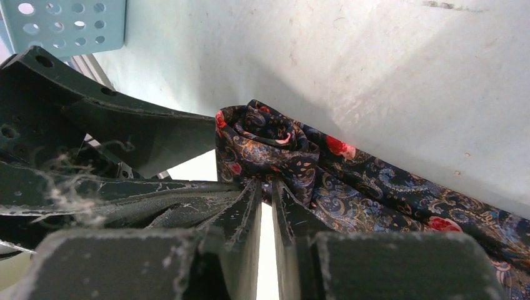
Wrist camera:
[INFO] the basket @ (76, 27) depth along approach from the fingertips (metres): 0.131
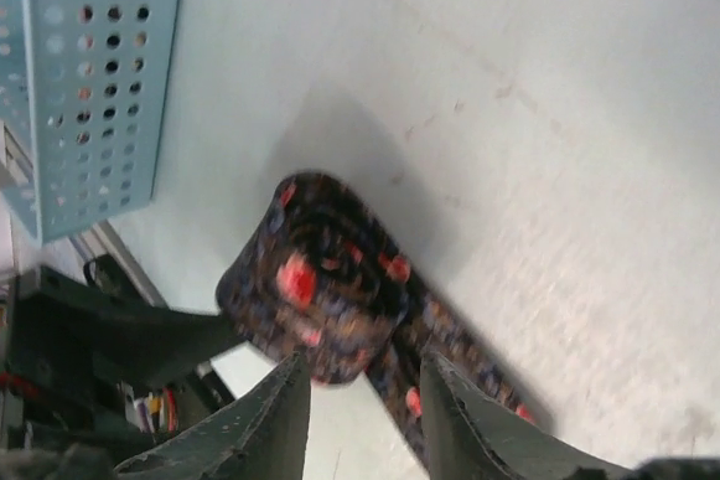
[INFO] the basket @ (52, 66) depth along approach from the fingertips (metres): 0.181
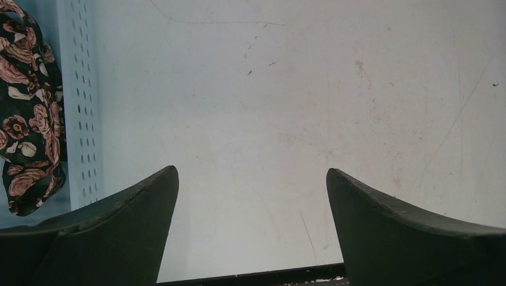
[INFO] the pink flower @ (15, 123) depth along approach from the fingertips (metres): 0.077
